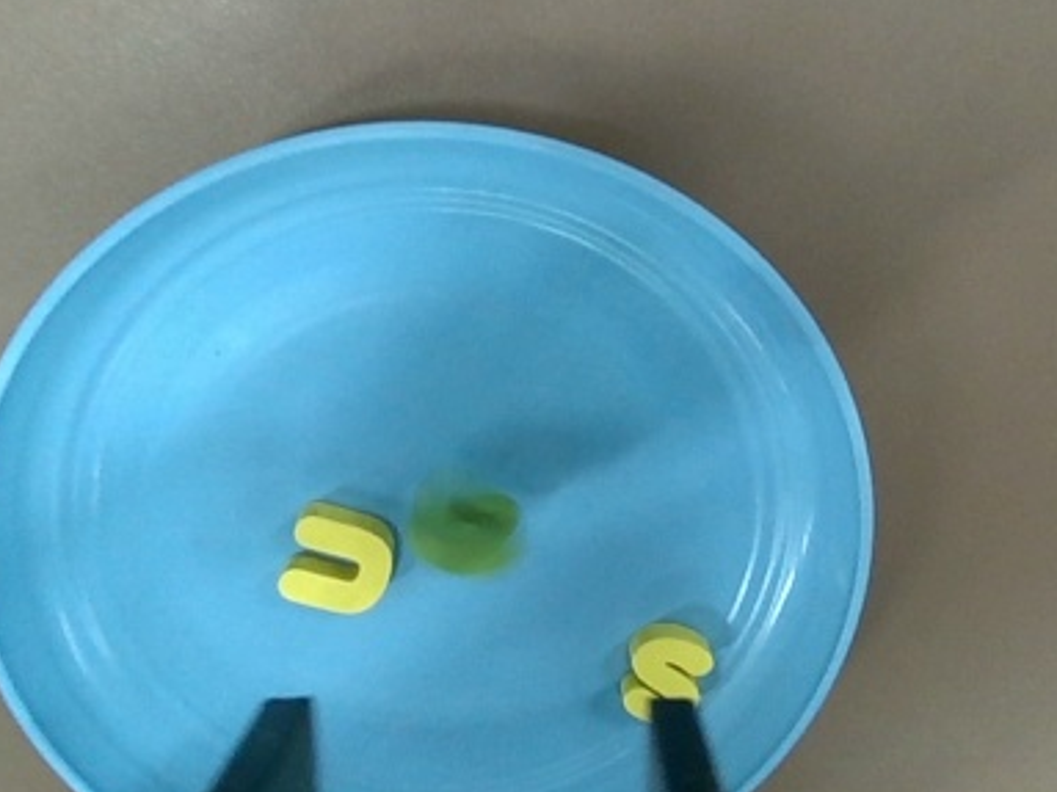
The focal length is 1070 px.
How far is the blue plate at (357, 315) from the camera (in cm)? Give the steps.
Physical size ≈ 19.4 cm
Edge pixels: (21, 330), (821, 702)
Size in pixels = √((821 - 21)² + (702 - 330)²) = 882 px
Depth = focal length · physical size / size in pixels = 1070 · 19.4 / 882 = 23.5 cm
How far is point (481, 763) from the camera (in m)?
0.270
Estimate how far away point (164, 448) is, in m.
0.237
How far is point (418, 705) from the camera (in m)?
0.264
